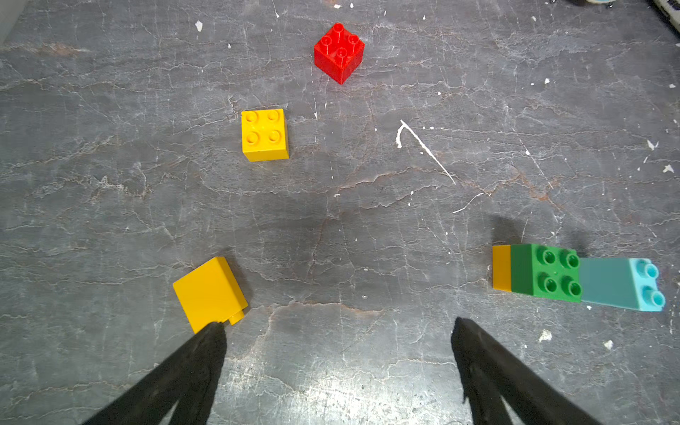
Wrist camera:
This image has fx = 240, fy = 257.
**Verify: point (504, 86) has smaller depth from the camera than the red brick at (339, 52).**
no

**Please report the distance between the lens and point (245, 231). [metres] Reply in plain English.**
In this image, the depth of point (245, 231) is roughly 0.183 metres.

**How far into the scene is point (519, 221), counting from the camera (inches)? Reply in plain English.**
Point (519, 221) lies at roughly 7.9 inches from the camera.

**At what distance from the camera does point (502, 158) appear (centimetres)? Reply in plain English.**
In camera coordinates, point (502, 158) has a depth of 21.1 centimetres.

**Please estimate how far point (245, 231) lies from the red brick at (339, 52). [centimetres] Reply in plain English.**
Between point (245, 231) and the red brick at (339, 52), the distance is 15.4 centimetres.

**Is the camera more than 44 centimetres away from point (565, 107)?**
no

